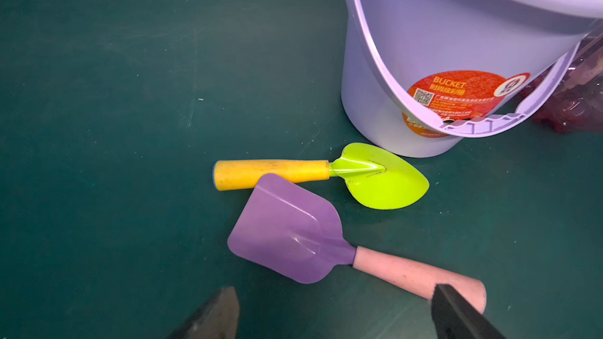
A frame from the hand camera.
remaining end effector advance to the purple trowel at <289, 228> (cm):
9
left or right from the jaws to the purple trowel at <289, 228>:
left
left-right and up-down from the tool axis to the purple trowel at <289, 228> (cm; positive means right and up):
[-4, -6]
